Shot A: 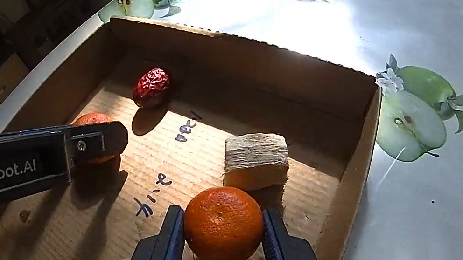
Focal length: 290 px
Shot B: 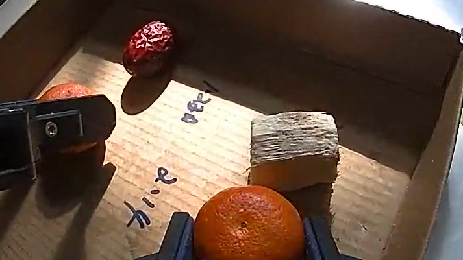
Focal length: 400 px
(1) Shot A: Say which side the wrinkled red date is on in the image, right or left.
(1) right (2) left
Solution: (2) left
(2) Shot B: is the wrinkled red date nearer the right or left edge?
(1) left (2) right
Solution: (1) left
